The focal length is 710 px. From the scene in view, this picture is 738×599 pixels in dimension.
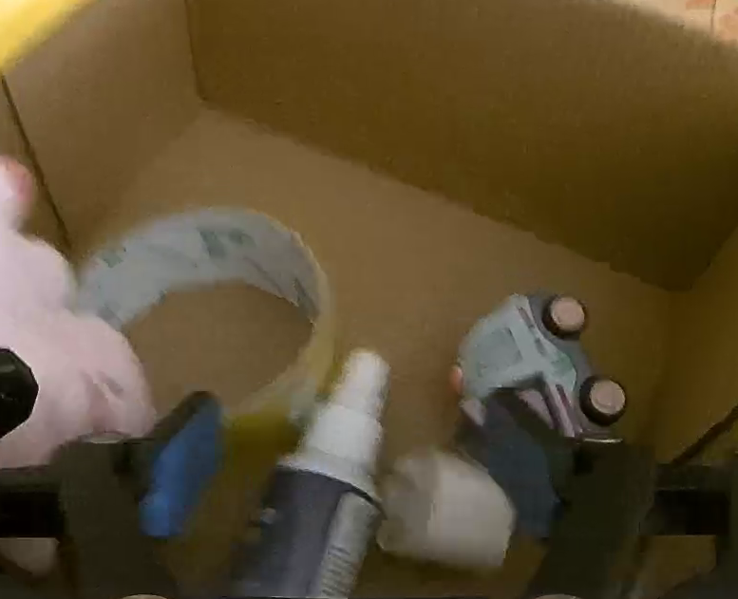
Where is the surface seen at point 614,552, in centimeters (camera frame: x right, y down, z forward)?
(2.6, 2.7, 6.9)

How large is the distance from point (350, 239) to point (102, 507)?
206 mm

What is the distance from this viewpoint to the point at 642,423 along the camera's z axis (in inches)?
9.34

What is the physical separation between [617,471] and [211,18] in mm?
244

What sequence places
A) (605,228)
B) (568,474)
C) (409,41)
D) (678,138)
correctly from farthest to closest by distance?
(605,228) > (409,41) > (678,138) > (568,474)

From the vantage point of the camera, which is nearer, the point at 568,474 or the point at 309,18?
the point at 568,474

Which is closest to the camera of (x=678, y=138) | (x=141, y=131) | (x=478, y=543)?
(x=478, y=543)

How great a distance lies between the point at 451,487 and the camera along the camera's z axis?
18.8cm

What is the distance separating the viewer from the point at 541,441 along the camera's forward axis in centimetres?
10.0

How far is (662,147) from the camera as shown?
0.705 ft

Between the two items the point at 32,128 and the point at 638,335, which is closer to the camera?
the point at 32,128

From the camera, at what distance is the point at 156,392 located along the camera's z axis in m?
0.237

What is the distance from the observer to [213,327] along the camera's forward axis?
0.250m

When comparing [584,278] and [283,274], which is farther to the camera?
[584,278]

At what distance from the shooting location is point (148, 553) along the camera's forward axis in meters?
0.066

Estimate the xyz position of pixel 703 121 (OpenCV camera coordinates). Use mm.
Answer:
(105, -54, 200)

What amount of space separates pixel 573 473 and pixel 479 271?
185 mm

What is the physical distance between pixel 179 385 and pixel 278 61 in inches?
5.20

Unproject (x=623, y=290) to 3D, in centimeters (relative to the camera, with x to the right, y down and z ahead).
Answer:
(10.0, -0.3, 26.7)

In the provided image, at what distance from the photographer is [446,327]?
257mm

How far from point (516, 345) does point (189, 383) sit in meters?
0.111

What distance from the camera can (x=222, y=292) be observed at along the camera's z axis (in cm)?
25.7

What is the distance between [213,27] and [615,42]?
162 millimetres
